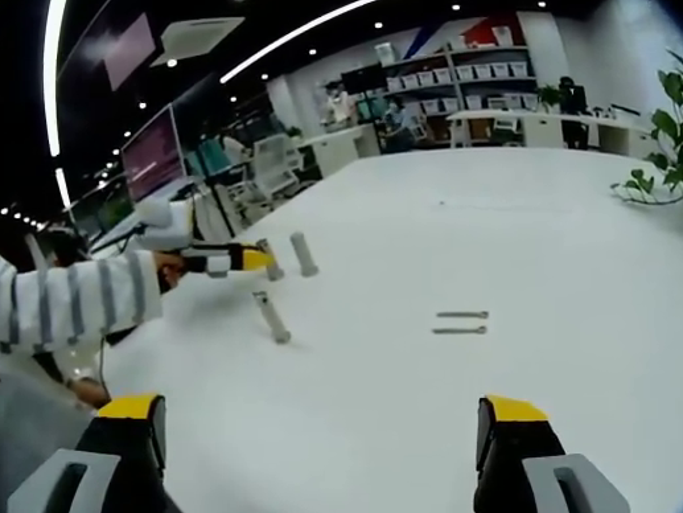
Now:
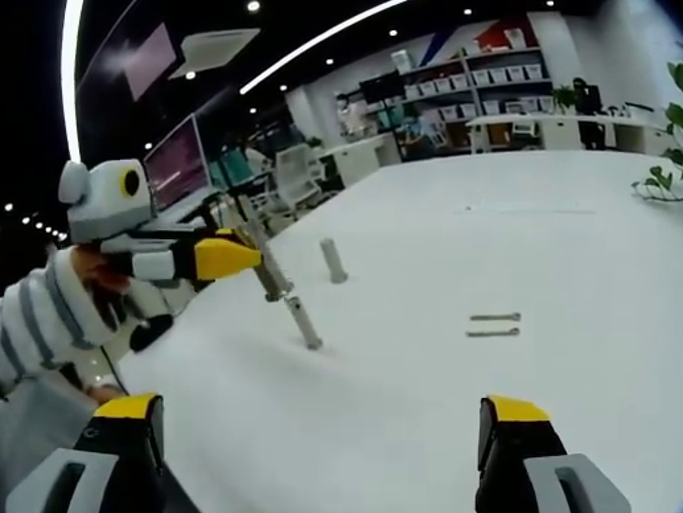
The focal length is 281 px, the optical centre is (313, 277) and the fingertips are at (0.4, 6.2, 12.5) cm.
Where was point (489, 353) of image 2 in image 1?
[456, 351]
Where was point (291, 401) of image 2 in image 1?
[260, 393]
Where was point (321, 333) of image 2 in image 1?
[289, 327]
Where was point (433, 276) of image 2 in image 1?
[403, 272]
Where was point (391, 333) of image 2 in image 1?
[358, 328]
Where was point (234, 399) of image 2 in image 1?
[206, 392]
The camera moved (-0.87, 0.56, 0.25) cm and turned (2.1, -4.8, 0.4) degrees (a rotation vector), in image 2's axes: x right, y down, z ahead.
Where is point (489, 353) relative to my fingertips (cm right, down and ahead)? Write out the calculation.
Same point in image 1: (456, 351)
Lens distortion: too large to triangulate
Estimated depth ≈ 20.0 cm
Right of the camera ≈ 15.1 cm
Down from the camera ≈ 6.5 cm
Offset = (right, down, depth) − fingertips = (15.1, 6.5, 20.0) − (0.4, 6.2, 12.5) = (14.7, 0.3, 7.5) cm
Is that point where the fingertips would close? no
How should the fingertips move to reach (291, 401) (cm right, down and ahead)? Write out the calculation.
Same point in image 1: (260, 393)
Lens distortion: small
With the camera's turn undone = (260, 393) rotated by (-2.1, 4.8, -0.4) degrees = (284, 404)
Disparity in x = 284 − 291 = -7 px, too small to triangulate
Estimated depth ≈ 24.4 cm
Right of the camera ≈ -2.0 cm
Down from the camera ≈ 11.5 cm
Offset = (right, down, depth) − fingertips = (-2.0, 11.5, 24.4) − (0.4, 6.2, 12.5) = (-2.4, 5.3, 11.9) cm
Is that point where the fingertips would close? no
